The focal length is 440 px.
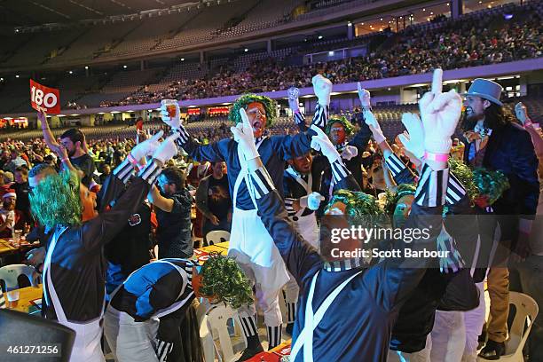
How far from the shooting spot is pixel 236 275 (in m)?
2.68

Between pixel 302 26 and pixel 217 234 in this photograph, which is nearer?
pixel 217 234

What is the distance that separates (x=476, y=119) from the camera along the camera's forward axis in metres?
3.30

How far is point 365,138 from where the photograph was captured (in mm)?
4449

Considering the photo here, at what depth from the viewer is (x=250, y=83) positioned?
32.3 metres

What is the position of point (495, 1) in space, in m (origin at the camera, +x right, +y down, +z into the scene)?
(13.97, -11.21, 27.36)

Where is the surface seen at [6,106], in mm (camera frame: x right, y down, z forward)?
(-25470, -7125, 42188)

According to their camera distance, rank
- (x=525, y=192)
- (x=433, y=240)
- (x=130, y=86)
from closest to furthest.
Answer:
(x=433, y=240)
(x=525, y=192)
(x=130, y=86)

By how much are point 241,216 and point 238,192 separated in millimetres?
187

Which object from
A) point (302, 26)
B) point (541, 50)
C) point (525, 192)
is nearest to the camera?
point (525, 192)

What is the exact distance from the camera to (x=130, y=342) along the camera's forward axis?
2.77 meters

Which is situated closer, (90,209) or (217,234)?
(90,209)

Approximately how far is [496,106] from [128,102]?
38.0 meters

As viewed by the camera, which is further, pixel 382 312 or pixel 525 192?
pixel 525 192

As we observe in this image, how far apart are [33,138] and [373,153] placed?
111 feet

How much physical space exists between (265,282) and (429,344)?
4.33 feet

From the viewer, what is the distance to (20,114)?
40656mm

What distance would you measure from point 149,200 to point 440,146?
308cm

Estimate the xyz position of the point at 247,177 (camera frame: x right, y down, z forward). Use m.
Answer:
(-0.11, -0.02, 2.05)

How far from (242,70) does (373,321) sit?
116 feet

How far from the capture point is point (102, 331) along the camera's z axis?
255cm

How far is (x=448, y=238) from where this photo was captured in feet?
5.08

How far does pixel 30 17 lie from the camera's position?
42.7 m
